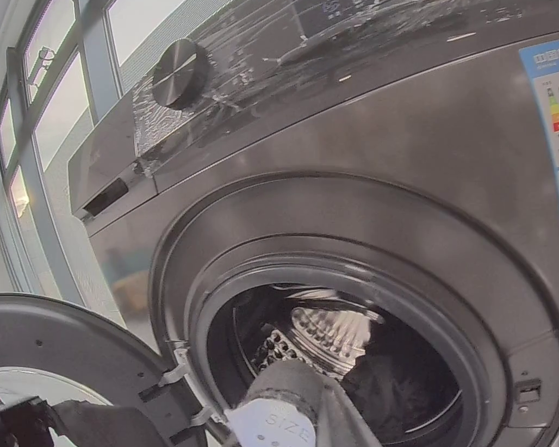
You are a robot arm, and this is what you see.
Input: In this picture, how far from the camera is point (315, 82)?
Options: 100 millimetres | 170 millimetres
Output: 170 millimetres
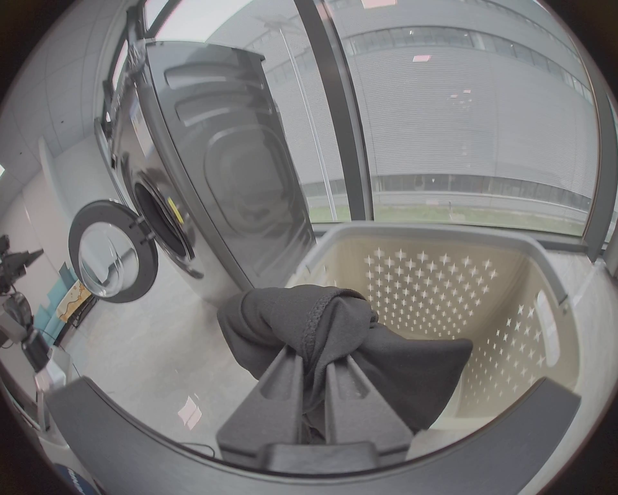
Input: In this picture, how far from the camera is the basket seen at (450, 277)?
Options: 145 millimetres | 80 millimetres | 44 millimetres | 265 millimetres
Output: 265 millimetres
